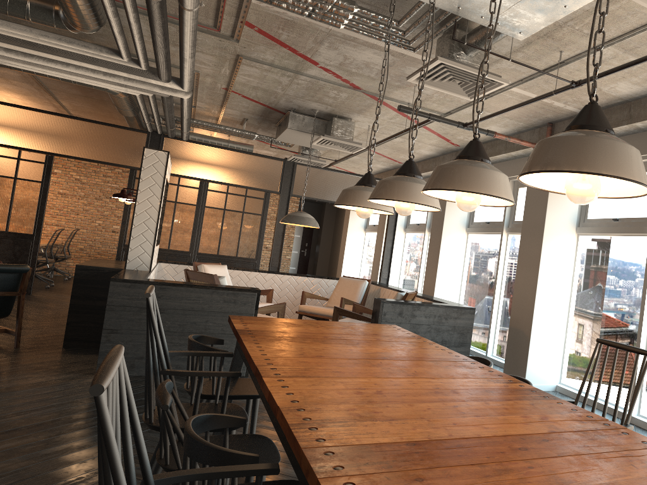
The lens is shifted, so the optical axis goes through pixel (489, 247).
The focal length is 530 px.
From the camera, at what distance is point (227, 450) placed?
1.45 m

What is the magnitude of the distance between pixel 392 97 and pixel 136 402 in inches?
152

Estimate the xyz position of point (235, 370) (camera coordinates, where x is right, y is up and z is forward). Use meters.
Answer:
(-1.54, -0.74, 3.19)

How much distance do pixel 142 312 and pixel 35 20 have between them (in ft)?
7.92

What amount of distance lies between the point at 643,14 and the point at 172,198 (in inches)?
341

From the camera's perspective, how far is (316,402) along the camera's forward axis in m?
1.75

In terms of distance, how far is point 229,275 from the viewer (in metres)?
7.37

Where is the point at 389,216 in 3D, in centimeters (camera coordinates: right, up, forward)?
(-191, 60, 997)

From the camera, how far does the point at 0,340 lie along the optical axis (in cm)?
516

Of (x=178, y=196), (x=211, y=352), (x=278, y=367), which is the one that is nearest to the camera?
(x=278, y=367)

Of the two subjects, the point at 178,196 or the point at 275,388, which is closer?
the point at 275,388

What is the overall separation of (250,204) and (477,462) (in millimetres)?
9549

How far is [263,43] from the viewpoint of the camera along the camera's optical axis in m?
4.85

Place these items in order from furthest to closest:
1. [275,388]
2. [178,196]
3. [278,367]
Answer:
[178,196]
[278,367]
[275,388]

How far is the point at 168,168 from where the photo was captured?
591cm

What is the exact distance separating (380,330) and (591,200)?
2509mm

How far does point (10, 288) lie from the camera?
16.3ft

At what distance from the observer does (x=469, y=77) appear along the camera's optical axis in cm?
405

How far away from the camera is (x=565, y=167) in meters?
1.28

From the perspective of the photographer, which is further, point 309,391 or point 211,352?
point 211,352

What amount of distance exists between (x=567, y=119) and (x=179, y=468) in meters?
5.08

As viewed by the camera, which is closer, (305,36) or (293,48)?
(305,36)

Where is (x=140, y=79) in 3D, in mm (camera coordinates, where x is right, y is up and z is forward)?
(-3414, 1638, 5124)
